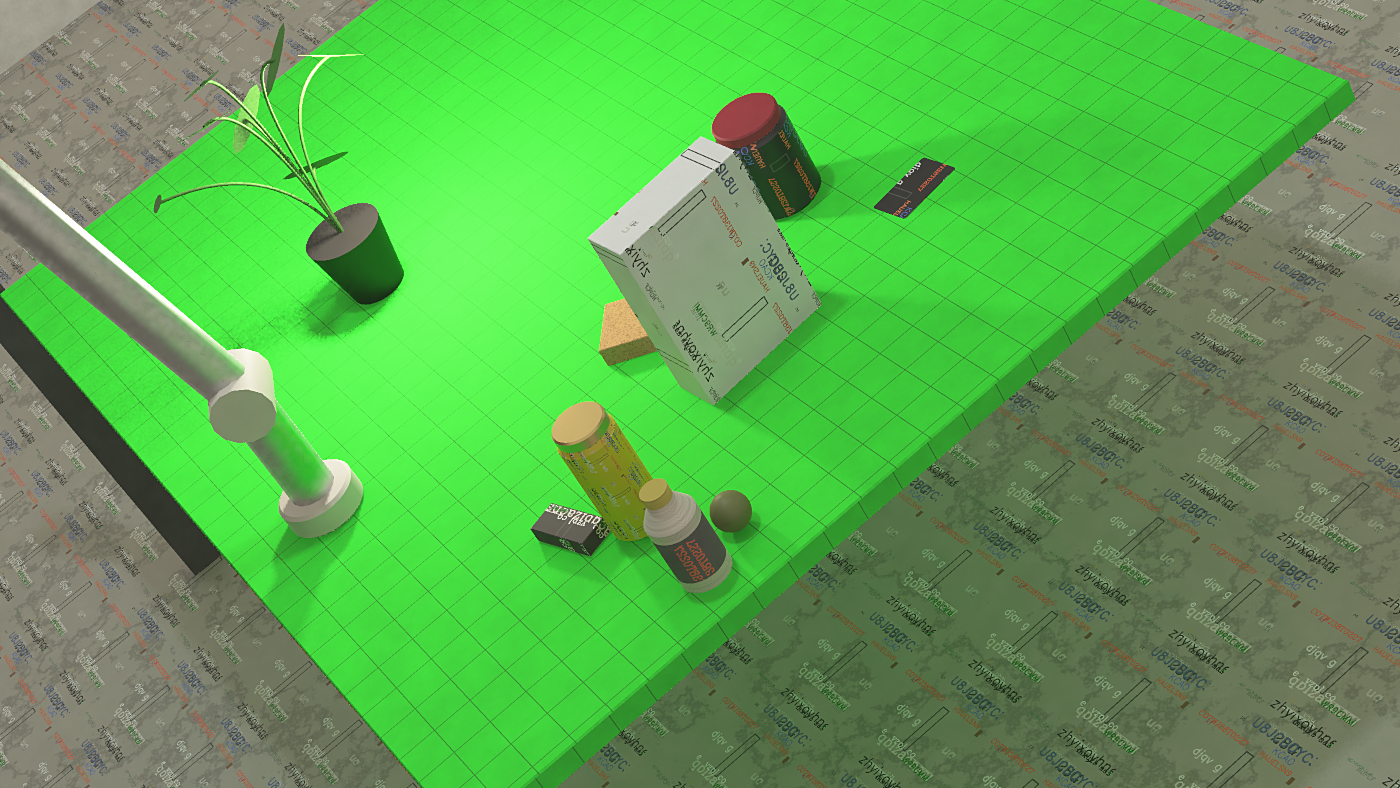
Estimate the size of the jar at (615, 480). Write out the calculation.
Real size ≈ 14.0 cm
Edge pixels: (568, 409), (643, 521)
Size in pixels = √((643 − 568)² + (521 − 409)²) = 135 px
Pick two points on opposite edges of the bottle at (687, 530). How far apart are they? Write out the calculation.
Real size ≈ 5.6 cm
Edge pixels: (658, 550), (706, 518)
Size in pixels = √((706 − 658)² + (550 − 518)²) = 58 px
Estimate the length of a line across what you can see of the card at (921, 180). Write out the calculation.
Real size ≈ 8.3 cm
Edge pixels: (889, 213), (939, 163)
Size in pixels = √((939 − 889)² + (213 − 163)²) = 71 px
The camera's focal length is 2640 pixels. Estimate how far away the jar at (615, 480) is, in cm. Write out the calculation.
Distance = focal length × real size / size in pixels = 2640 × 14.0 / 135 = 273.8 cm
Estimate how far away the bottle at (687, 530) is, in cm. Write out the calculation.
Distance = focal length × real size / size in pixels = 2640 × 5.6 / 58 = 254.9 cm
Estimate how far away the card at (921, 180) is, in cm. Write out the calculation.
Distance = focal length × real size / size in pixels = 2640 × 8.3 / 71 = 308.6 cm
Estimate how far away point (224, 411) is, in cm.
282.5
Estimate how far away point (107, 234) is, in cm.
366.3
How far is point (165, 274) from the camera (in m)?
3.513
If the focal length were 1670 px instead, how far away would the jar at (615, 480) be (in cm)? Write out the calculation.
Distance = focal length × real size / size in pixels = 1670 × 14.0 / 135 = 173.2 cm
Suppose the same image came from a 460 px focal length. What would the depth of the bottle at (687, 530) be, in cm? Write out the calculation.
Distance = focal length × real size / size in pixels = 460 × 5.6 / 58 = 44.4 cm
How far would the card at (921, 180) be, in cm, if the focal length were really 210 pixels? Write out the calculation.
Distance = focal length × real size / size in pixels = 210 × 8.3 / 71 = 24.5 cm
